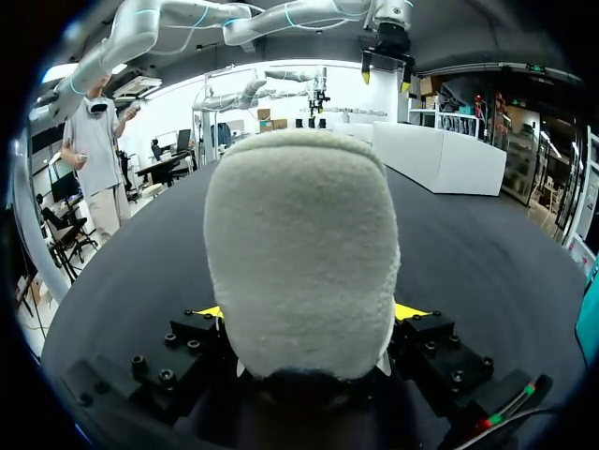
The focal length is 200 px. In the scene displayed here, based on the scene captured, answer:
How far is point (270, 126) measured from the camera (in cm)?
377.2

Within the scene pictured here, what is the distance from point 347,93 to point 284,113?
1525 mm

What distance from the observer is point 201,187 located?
0.416 meters

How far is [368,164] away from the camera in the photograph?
2.11 inches

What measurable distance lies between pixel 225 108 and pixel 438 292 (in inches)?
75.94

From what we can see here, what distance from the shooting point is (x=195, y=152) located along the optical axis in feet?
5.674

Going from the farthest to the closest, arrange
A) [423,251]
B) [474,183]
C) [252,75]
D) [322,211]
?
[252,75] → [474,183] → [423,251] → [322,211]

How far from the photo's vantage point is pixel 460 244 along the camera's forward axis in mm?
206

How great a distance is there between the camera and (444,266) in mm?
174

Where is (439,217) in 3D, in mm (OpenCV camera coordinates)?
(202, -21, 269)

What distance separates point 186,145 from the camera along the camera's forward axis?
5.423ft

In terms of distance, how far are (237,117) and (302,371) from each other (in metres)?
4.729

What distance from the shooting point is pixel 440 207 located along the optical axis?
30.4cm

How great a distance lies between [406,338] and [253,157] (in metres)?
0.090

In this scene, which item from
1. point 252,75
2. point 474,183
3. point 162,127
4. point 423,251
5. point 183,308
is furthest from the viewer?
point 162,127

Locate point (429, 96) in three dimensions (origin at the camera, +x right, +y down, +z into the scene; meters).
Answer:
(2.670, -3.111, 3.160)

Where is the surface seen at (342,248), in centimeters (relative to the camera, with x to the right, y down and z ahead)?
(0.8, 0.5, 5.4)

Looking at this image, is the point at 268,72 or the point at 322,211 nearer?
the point at 322,211

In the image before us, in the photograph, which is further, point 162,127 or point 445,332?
point 162,127

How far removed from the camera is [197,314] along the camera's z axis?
0.243 feet

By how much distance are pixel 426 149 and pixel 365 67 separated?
248mm

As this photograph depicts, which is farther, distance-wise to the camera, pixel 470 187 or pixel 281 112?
pixel 281 112

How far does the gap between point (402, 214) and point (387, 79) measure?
512.8 centimetres
